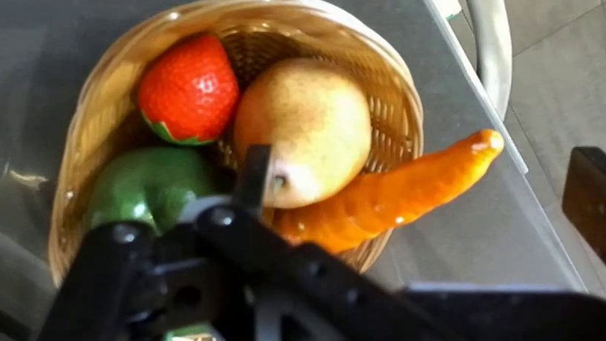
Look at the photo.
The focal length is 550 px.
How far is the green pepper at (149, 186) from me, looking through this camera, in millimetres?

It's roughly 218 mm from the lens.

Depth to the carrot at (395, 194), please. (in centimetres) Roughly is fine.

Roughly 22 cm from the viewpoint.

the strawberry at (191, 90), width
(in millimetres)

Maybe 40 mm.

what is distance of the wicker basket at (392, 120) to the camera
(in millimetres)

Close to 253 mm.

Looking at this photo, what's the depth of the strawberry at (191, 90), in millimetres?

220 mm, roughly.

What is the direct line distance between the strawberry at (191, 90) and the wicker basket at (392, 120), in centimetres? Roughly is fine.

The distance is about 9 cm.

